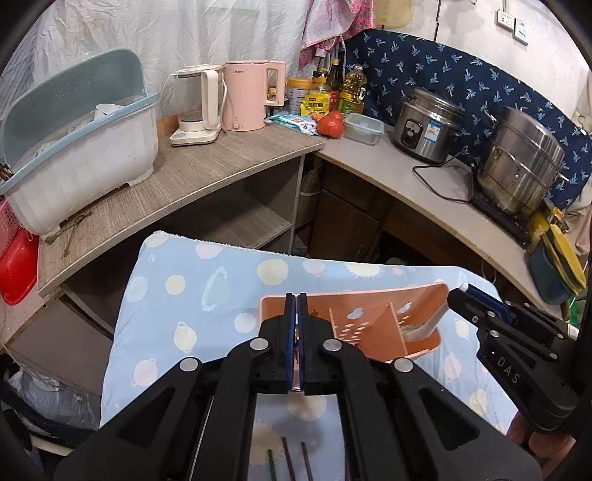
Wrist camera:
**Question:** In this image, which is closer: the rice cooker at (425, 125) or the L-shaped counter at (221, 166)? Answer in a sentence.
**Answer:** The L-shaped counter is the nearer one.

**Question:** Does pixel (295, 417) lie farther from the camera than pixel (309, 80)?
**Answer:** no

**Question:** Check which of pixel (325, 353) and pixel (155, 358) is farther from the camera. Tell me briefly.
**Answer:** Pixel (155, 358), by depth.

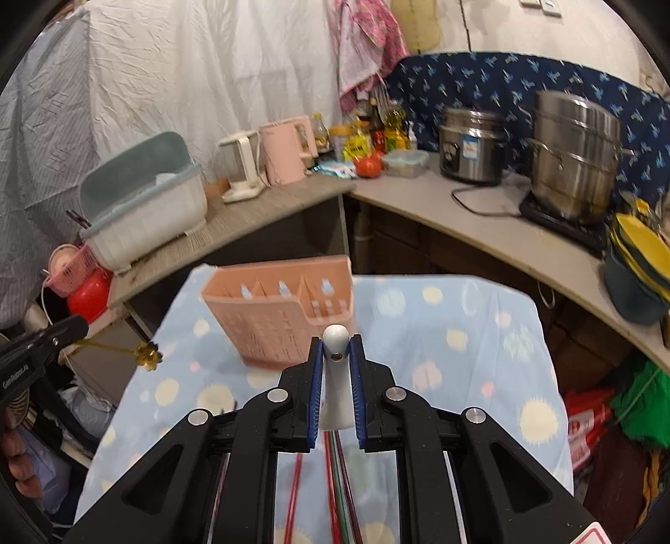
**Question:** In this image, which is closer: the thin gold utensil at (147, 356) or the white ceramic spoon at (335, 377)? Answer in a sentence.
**Answer:** The white ceramic spoon is the nearer one.

**Question:** Does pixel (120, 215) lie farther from the camera than the pink perforated utensil holder at (281, 310)?
**Answer:** yes

**Question:** Check which of pixel (227, 129) and pixel (178, 203) is farther from the camera. Tell me briefly.
**Answer:** Pixel (227, 129), by depth.

